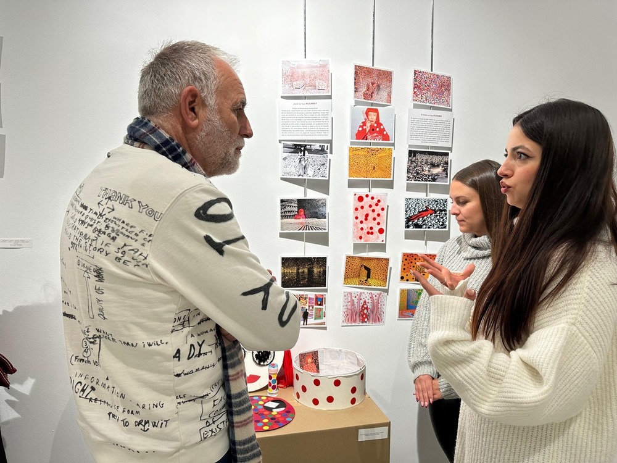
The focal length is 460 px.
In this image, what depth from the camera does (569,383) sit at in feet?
3.09

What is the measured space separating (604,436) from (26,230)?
86.0 inches

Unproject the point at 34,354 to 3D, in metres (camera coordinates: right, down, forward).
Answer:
(-1.22, 0.55, 2.04)

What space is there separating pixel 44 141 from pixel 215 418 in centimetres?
157

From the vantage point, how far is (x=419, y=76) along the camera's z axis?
87.2 inches

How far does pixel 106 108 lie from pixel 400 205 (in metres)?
1.44

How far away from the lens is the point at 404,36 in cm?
221

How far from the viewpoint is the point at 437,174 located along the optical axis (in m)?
2.28

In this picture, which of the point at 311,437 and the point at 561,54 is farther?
the point at 561,54

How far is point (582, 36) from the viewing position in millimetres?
2375

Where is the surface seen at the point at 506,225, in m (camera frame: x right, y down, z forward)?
(0.59, -0.02, 1.35)

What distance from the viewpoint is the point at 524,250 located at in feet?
3.56

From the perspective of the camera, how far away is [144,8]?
2.02 meters

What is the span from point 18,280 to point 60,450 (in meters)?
0.80

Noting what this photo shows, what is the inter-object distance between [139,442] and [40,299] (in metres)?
1.35

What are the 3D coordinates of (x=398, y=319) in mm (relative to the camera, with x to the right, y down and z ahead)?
(453, 443, 2299)

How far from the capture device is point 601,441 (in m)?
1.01

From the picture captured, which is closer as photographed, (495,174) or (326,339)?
(495,174)

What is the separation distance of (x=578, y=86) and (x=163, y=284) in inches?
95.6

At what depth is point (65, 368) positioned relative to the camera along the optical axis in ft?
6.75

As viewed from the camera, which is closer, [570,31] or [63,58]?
[63,58]

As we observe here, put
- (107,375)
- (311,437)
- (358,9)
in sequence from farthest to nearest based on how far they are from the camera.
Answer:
(358,9)
(311,437)
(107,375)

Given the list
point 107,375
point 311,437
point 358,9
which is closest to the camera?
point 107,375
